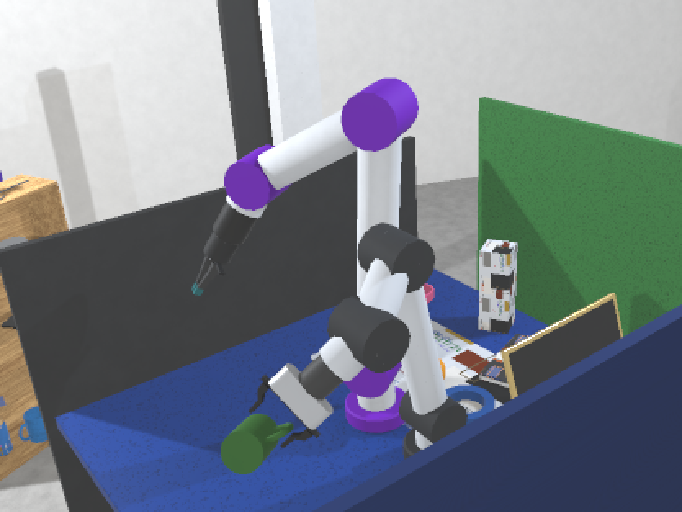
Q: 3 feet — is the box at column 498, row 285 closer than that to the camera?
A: Nope
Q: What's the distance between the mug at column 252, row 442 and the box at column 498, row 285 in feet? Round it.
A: 3 feet
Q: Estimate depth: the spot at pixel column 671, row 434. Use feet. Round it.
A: 4 feet
